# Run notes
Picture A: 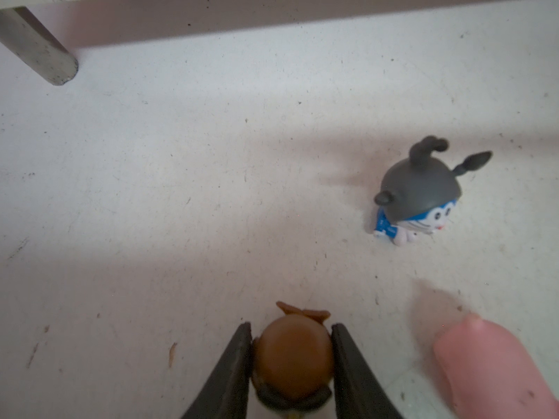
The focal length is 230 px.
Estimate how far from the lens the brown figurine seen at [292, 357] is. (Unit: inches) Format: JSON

{"estimate_in": 3.3}

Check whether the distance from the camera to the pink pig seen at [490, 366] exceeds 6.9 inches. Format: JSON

{"estimate": false}

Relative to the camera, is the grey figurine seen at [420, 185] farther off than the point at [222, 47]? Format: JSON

{"estimate": false}

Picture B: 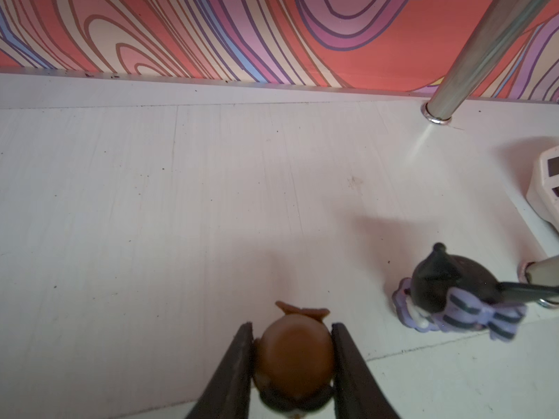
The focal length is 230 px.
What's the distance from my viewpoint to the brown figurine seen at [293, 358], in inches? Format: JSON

{"estimate_in": 3.3}

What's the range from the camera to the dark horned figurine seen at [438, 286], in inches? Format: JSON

{"estimate_in": 4.0}

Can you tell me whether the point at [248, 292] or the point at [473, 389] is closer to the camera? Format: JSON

{"estimate": "point at [248, 292]"}

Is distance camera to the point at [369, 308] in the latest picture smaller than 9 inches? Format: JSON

{"estimate": true}

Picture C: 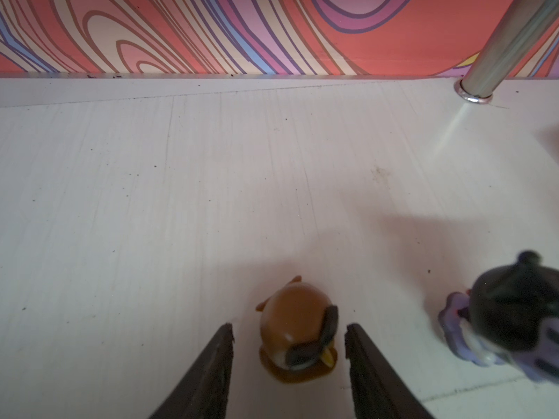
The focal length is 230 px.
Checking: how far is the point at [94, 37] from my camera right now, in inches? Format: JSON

{"estimate_in": 11.7}

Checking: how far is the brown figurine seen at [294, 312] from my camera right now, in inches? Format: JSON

{"estimate_in": 2.9}

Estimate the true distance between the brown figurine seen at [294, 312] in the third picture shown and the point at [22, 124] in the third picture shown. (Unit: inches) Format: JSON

{"estimate_in": 8.6}

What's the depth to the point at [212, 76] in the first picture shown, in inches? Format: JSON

{"estimate_in": 6.4}

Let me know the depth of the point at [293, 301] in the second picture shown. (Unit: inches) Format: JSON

{"estimate_in": 5.5}

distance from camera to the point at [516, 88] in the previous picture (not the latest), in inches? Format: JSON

{"estimate_in": 15.2}

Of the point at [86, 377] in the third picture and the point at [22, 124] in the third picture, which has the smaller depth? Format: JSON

{"estimate": "point at [86, 377] in the third picture"}

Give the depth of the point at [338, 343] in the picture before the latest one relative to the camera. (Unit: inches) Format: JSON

{"estimate_in": 3.2}

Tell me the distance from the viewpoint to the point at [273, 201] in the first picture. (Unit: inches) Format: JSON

{"estimate_in": 5.2}

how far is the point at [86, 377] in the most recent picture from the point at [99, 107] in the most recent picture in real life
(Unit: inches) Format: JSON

{"estimate_in": 6.4}

